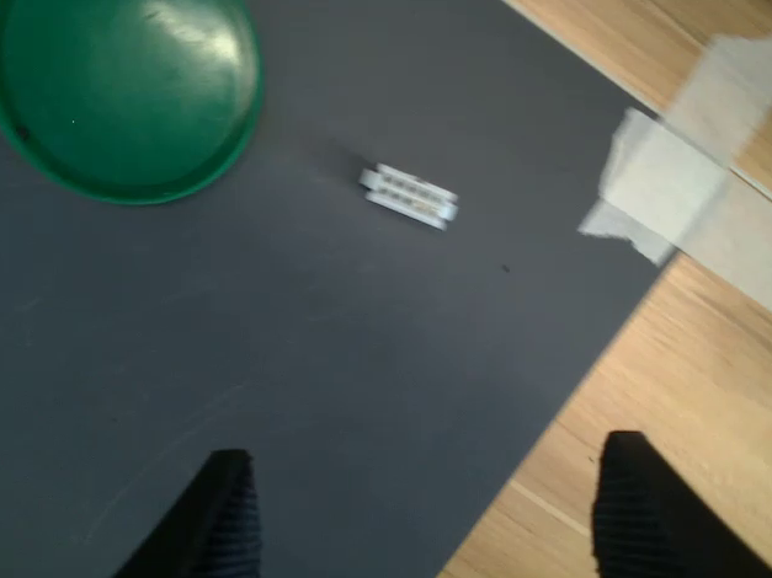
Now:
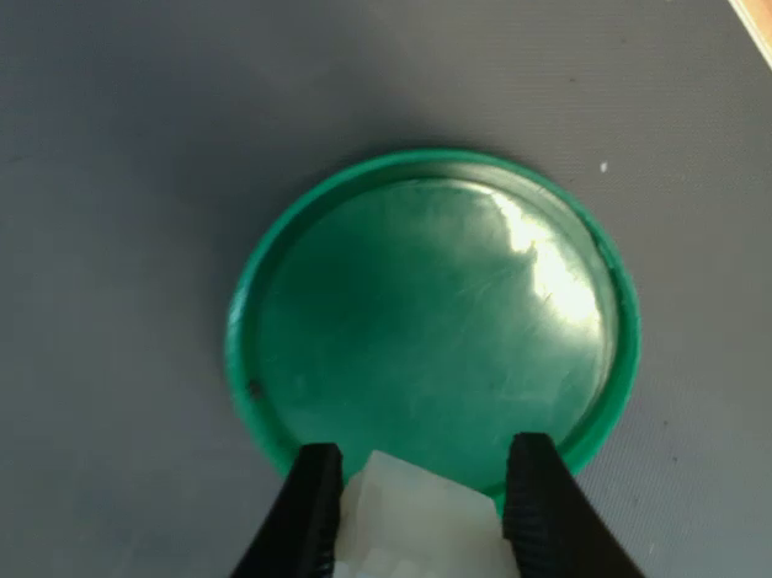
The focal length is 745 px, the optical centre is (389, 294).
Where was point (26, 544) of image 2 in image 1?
out of view
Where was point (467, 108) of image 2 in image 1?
out of view
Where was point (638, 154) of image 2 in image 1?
out of view
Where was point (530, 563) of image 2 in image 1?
on the gripper
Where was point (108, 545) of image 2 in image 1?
out of view
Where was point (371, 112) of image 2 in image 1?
out of view
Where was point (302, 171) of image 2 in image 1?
out of view
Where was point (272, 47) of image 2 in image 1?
out of view
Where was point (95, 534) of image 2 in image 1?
out of view
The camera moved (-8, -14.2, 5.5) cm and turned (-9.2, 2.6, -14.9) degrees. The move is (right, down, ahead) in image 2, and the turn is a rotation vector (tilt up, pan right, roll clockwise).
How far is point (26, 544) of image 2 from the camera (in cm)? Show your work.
In image 1: out of view, so can't triangulate
Estimated depth ≈ 17.3 cm
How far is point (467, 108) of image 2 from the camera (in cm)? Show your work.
In image 1: out of view, so can't triangulate
Estimated depth ≈ 14.7 cm
